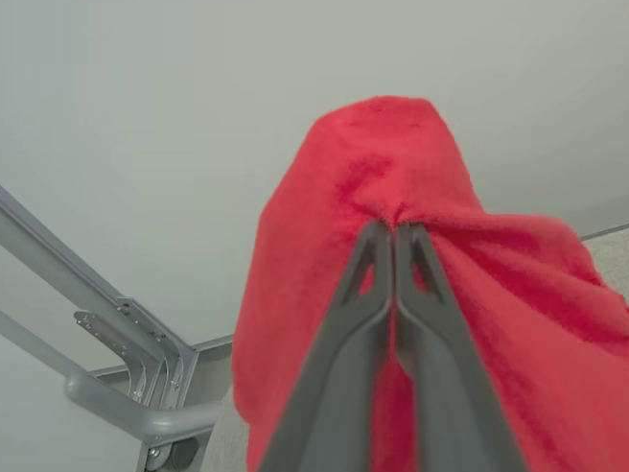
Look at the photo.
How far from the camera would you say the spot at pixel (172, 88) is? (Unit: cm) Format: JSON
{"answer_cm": 53.6}
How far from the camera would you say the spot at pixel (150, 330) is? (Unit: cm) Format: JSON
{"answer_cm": 82.6}
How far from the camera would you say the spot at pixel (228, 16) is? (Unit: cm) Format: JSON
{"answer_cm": 47.5}
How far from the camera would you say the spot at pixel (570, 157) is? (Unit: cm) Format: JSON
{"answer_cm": 55.0}
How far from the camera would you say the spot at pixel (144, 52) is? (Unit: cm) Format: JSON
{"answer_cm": 50.9}
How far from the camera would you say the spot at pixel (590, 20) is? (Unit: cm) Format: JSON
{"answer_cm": 44.1}
